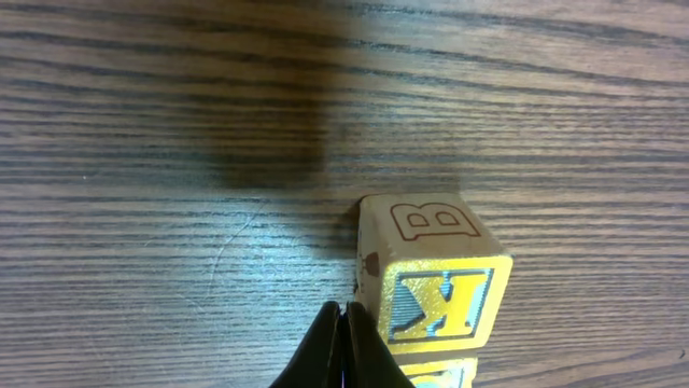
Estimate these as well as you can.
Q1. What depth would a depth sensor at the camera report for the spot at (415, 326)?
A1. 8.5 cm

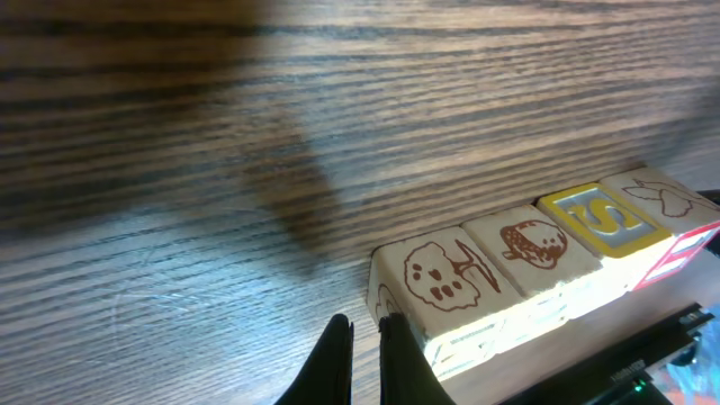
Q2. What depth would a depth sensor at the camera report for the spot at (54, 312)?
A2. 7.4 cm

